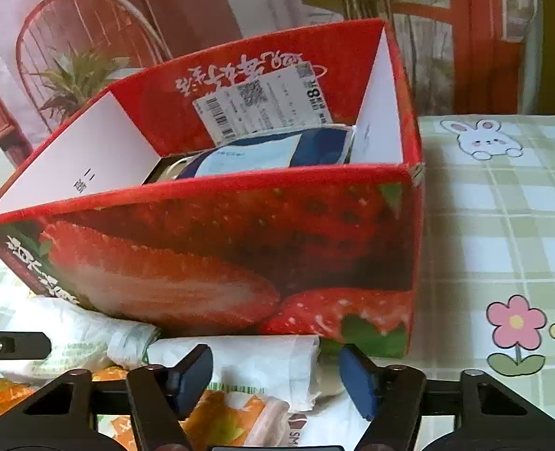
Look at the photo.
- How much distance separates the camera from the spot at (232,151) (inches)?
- ~12.9 inches
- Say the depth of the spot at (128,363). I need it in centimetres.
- ~19.7 centimetres
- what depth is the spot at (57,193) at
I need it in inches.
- ~11.2 inches
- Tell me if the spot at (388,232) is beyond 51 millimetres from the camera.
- yes
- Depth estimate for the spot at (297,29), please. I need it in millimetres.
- ~275 millimetres
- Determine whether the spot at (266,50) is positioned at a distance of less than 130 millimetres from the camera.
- no
